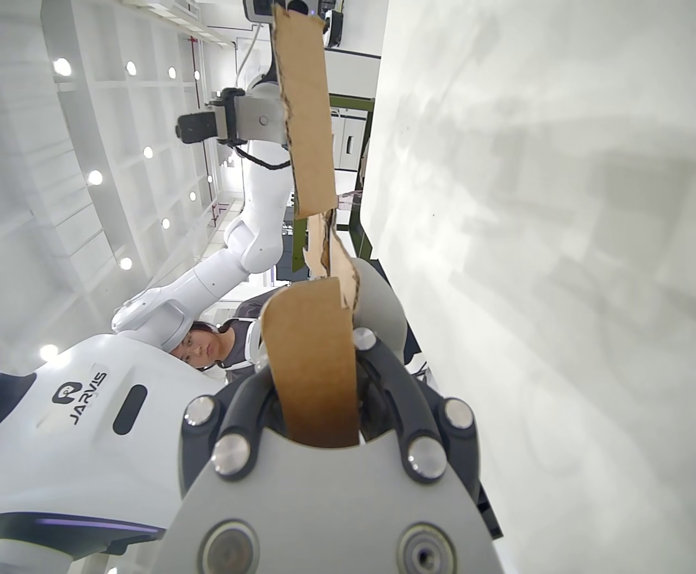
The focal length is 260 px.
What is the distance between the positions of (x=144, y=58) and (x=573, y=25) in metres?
6.961

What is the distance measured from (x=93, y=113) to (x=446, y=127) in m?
5.711

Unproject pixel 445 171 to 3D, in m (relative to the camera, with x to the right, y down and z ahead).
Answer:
(0.126, -0.121, 0.301)

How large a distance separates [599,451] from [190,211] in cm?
759.4

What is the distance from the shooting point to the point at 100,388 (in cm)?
32.5

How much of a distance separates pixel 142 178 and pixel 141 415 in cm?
611.2

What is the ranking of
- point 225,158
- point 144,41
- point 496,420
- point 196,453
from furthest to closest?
point 225,158 > point 144,41 > point 496,420 > point 196,453

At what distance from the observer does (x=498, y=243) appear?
8.67 inches

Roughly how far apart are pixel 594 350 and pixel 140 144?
6562mm

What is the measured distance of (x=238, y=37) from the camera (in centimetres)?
539.2

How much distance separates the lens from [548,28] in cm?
15.7

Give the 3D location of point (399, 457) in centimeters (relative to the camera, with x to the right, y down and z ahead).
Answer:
(1.4, 4.3, 5.8)

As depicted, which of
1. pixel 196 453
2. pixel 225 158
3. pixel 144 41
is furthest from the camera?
pixel 225 158

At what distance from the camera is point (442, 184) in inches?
12.24

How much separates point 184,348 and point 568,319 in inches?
39.03

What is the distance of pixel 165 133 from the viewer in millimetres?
5367

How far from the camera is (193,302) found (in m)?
0.564

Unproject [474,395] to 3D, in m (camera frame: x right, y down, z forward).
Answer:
(0.137, 0.124, 0.253)

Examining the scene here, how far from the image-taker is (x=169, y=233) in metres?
5.771

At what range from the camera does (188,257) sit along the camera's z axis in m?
6.218

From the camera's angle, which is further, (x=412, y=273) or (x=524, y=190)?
(x=412, y=273)

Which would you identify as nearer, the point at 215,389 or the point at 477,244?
the point at 477,244

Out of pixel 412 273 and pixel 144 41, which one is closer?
pixel 412 273
